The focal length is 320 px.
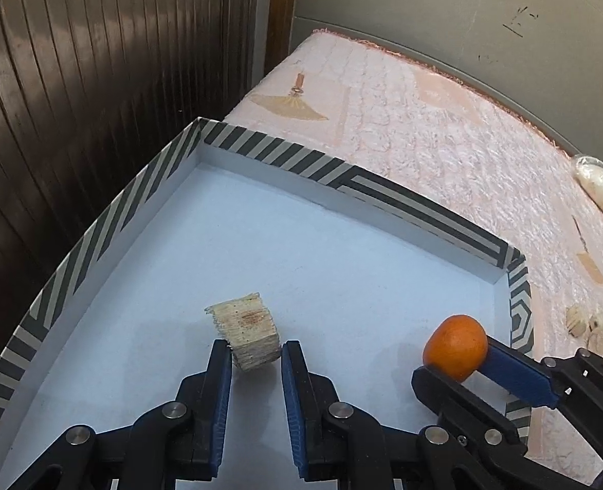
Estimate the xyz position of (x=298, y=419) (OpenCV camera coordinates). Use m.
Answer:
(0.001, 0.046, 0.075)

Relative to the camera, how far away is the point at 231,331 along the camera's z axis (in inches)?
4.38

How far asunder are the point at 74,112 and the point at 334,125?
0.241 metres

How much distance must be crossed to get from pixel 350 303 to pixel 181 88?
1.300ft

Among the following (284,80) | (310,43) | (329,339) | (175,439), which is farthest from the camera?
(310,43)

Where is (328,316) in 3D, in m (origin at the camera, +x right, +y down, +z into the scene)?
(0.014, 0.035, 0.155)

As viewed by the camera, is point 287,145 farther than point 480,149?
No

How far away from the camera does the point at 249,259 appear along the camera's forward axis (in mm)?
165

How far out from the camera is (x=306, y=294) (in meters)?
0.160

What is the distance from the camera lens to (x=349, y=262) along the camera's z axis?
0.177m

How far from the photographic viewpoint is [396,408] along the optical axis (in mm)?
133

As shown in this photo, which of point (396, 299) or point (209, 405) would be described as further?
point (396, 299)

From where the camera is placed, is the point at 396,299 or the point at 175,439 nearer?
the point at 175,439

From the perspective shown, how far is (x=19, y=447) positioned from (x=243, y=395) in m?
0.117

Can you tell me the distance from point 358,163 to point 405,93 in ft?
0.657

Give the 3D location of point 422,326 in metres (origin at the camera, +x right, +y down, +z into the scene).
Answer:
(0.068, 0.043, 0.163)

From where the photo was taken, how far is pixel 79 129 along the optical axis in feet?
0.774

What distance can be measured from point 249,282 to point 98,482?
117mm

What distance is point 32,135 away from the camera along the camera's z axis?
180 millimetres

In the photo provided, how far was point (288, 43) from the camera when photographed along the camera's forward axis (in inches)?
24.28

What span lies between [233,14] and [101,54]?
31.1 centimetres

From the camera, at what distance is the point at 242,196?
0.190 metres

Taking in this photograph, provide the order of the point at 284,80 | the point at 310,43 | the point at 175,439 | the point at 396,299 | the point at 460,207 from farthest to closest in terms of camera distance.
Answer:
the point at 310,43
the point at 284,80
the point at 460,207
the point at 396,299
the point at 175,439
